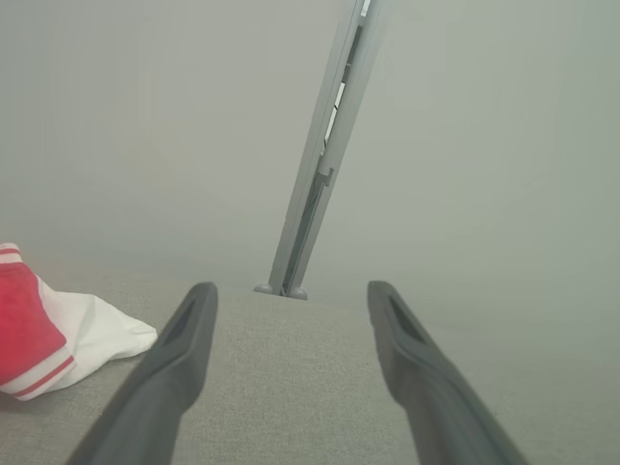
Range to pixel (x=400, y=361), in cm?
7.7 centimeters
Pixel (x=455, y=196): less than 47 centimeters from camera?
No
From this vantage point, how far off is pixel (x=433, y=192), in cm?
76.3 centimeters
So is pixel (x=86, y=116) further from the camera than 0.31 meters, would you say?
Yes
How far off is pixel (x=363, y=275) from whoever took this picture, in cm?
80.8 centimeters
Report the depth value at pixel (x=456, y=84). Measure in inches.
27.6 inches
